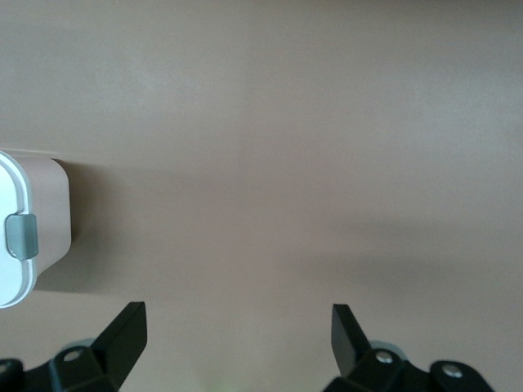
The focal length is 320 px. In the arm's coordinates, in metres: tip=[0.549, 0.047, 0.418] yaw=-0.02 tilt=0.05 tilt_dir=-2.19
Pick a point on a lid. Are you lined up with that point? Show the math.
Lid: at (19, 238)
Going straight down, the gripper lands at: (261, 194)
Gap right in the image ≈ -0.331 m
Gap up in the image ≈ -0.036 m
Image right, in the arm's axes = (cos(yaw), sin(yaw)) = (cos(-0.02), sin(-0.02)) = (1.000, -0.020)
Image up, in the arm's axes = (-sin(yaw), cos(yaw)) = (0.020, 1.000)
Move = gap right * image right + gap up * image up = -0.331 * (1.000, -0.020) + (-0.036) * (0.020, 1.000) = (-0.332, -0.029) m
New position = tip + move = (0.549, 0.047) + (-0.332, -0.029) = (0.217, 0.018) m
Distance to move = sqrt((-0.332)^2 + (-0.029)^2) = 0.333 m
Lined up (within 0.02 m)? 0.333 >= 0.02, so no
